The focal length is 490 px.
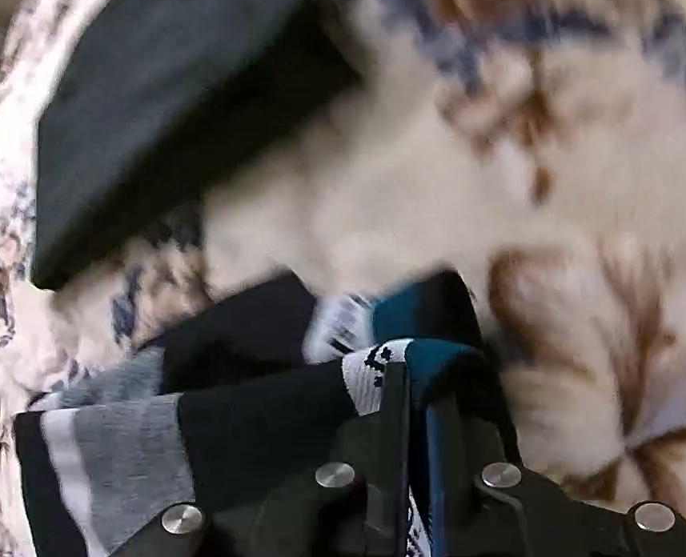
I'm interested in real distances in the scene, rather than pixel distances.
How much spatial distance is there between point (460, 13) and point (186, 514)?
242mm

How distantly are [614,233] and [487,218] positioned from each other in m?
0.053

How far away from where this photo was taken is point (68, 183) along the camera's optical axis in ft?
1.201

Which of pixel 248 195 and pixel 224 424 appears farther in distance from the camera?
pixel 248 195

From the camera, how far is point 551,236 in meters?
0.183

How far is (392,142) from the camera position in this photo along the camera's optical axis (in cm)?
23.4

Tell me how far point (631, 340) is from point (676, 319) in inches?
0.73

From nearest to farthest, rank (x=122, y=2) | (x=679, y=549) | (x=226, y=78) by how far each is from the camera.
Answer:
(x=679, y=549), (x=226, y=78), (x=122, y=2)

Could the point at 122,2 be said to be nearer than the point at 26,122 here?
Yes

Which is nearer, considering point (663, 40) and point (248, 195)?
point (663, 40)

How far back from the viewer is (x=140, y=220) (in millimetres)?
321

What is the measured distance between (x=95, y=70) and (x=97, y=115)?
0.071 meters

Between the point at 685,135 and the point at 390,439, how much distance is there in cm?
16.2

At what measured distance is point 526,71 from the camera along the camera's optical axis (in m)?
0.198

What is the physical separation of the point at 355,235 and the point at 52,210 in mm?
298

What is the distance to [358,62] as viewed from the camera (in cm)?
25.4

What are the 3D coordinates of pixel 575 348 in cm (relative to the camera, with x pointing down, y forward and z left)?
(2.7, 17.0, -8.5)

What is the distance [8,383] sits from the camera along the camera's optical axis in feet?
1.548

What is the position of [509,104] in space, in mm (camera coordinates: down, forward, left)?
(-76, 200, -71)

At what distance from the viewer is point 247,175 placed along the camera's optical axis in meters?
0.286

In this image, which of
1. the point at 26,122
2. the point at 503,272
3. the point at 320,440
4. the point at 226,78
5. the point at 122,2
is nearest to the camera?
the point at 320,440

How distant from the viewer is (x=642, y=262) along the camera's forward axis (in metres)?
0.159

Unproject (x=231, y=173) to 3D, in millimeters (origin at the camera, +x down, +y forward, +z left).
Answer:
(-61, 289, 68)
